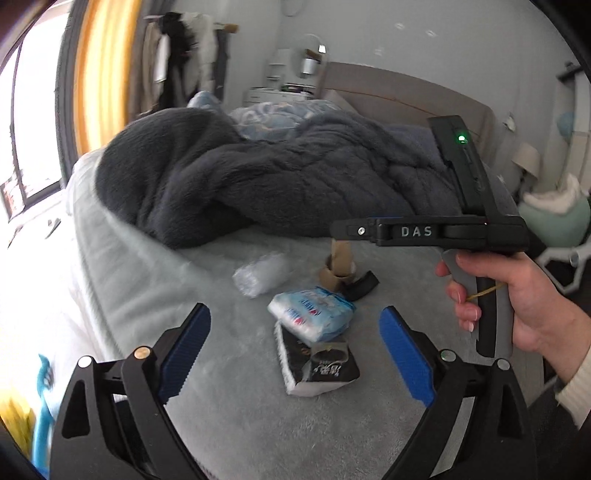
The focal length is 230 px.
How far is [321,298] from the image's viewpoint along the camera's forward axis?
0.209 m

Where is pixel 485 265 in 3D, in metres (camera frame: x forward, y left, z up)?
(0.119, -0.136, -0.015)

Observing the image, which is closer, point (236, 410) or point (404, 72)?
point (236, 410)

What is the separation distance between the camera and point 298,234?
1.093 ft

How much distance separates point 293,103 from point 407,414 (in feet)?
3.309

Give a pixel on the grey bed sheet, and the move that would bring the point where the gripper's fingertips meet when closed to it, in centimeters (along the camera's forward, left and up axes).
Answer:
(259, 425), offset (-0.6, 2.5, -9.6)

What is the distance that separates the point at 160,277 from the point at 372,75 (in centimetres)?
214.2

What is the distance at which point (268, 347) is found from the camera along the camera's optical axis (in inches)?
7.16

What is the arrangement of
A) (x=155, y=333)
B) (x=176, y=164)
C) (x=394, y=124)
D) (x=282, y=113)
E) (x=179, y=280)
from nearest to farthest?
(x=155, y=333) < (x=179, y=280) < (x=176, y=164) < (x=394, y=124) < (x=282, y=113)

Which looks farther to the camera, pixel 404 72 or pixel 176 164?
pixel 404 72

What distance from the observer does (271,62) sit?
1960 millimetres

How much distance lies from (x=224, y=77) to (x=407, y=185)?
73.55 inches

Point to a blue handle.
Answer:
[43, 410]

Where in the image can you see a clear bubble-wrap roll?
(260, 273)

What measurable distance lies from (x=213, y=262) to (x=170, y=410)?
0.180 meters

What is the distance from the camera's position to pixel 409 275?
0.956 ft

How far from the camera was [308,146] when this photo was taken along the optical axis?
0.398m

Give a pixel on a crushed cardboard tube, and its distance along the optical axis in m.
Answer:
(338, 266), 0.245 m

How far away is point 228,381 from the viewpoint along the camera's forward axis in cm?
15.0

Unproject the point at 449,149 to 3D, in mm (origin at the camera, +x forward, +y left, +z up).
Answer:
(126, -113, 69)

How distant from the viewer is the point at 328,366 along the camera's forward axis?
0.147m
